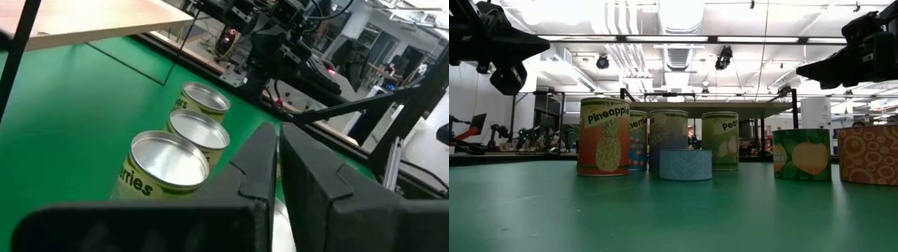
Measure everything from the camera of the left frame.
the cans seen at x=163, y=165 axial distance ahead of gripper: 0.104 metres
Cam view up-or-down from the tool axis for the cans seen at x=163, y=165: down
